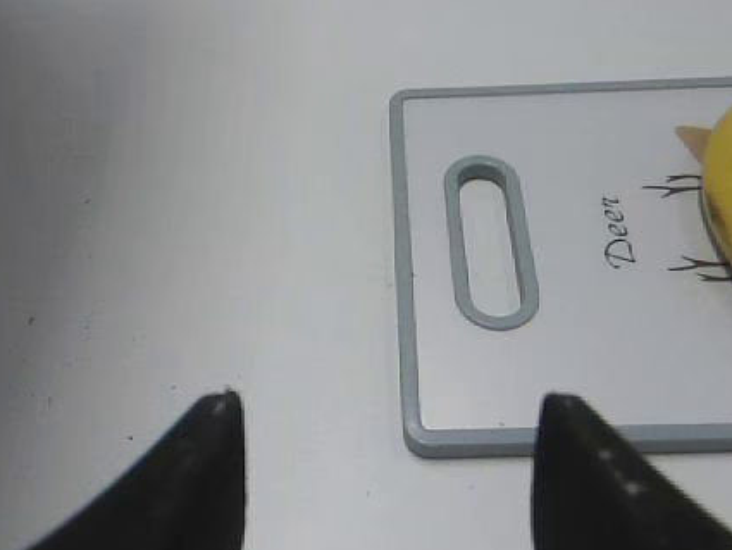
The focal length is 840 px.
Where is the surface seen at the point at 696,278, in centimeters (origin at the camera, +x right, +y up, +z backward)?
(15.7, -0.1, -40.4)

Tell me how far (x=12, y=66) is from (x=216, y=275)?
21.8 centimetres

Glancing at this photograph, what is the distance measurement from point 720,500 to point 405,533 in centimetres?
12.7

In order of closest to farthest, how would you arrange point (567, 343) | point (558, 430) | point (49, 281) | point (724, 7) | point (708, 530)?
1. point (708, 530)
2. point (558, 430)
3. point (567, 343)
4. point (49, 281)
5. point (724, 7)

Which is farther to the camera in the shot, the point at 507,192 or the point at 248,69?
the point at 248,69

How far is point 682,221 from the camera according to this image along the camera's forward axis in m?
0.424

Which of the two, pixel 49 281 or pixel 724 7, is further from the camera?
pixel 724 7

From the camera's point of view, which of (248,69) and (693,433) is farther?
(248,69)

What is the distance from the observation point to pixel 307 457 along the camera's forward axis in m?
0.363

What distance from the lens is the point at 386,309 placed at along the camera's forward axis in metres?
0.404

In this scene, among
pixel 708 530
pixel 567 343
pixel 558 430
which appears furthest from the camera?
pixel 567 343

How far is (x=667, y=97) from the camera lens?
478 millimetres

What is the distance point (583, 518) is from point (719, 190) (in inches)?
13.66

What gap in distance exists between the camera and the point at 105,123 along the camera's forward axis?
48.8cm

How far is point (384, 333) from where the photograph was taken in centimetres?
39.7

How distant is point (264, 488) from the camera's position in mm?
356

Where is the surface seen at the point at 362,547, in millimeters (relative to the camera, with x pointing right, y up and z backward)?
(-1, -107, -341)

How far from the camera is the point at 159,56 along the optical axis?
52.2cm

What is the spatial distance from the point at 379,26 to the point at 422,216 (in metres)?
0.164

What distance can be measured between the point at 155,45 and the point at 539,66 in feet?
0.783

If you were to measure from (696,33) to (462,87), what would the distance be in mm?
152

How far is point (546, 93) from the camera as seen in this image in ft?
1.585

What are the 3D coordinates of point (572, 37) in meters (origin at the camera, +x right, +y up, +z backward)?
(0.128, 0.147, -0.520)
